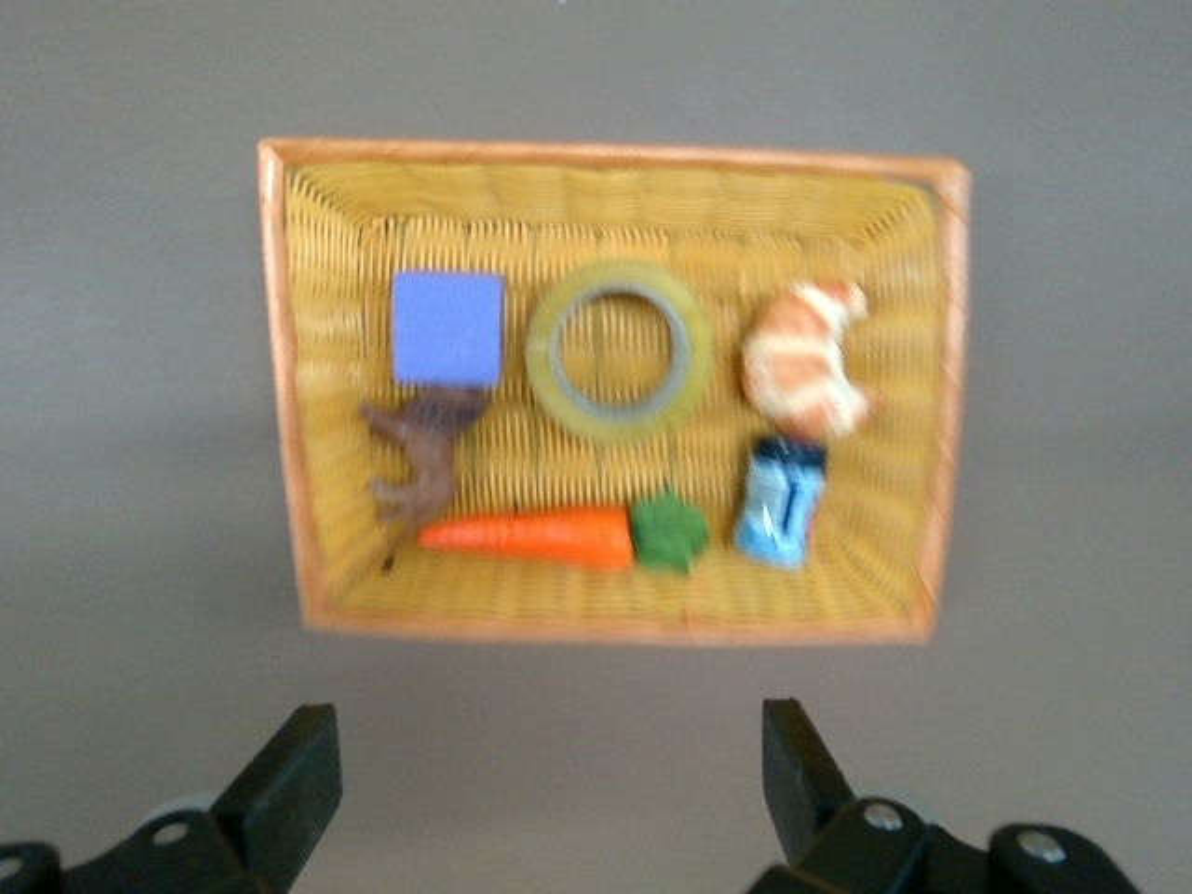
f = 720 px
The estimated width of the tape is 12 cm.
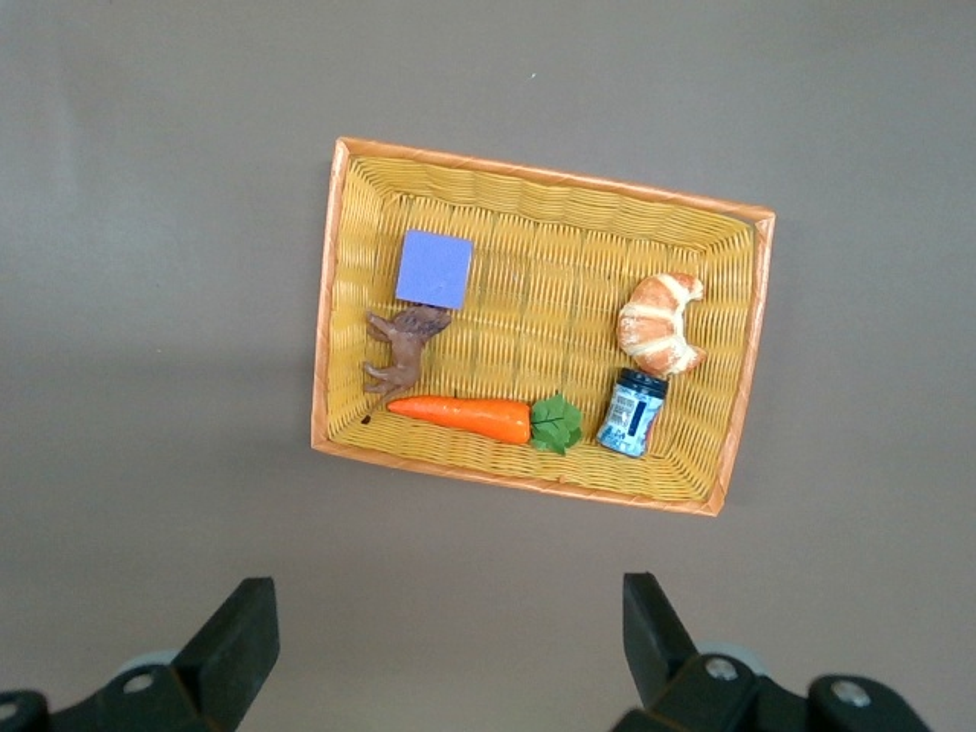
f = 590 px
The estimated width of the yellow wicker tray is 40 cm.
